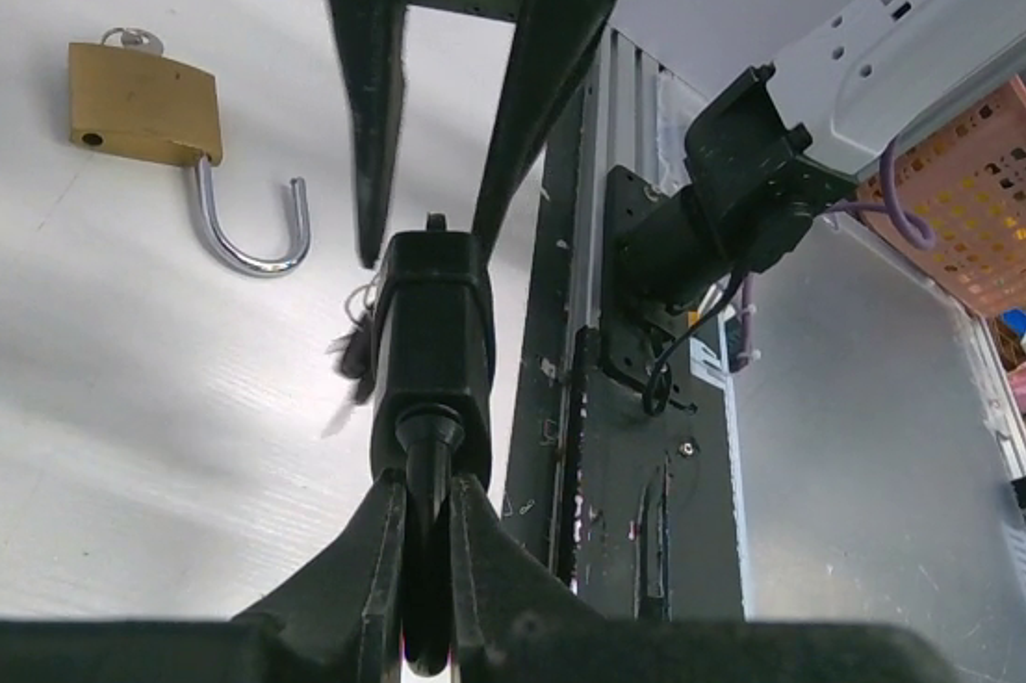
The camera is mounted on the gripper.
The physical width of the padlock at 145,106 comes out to 6.6 cm.
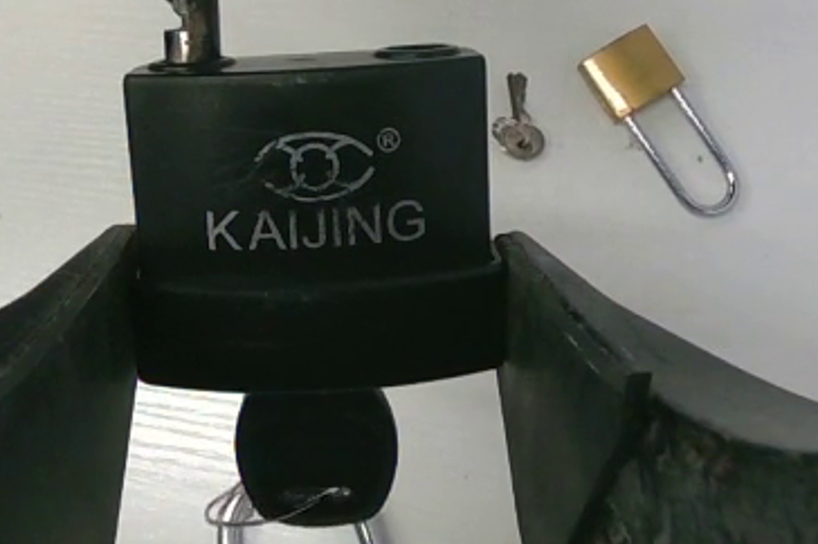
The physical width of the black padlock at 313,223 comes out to 5.1 cm.
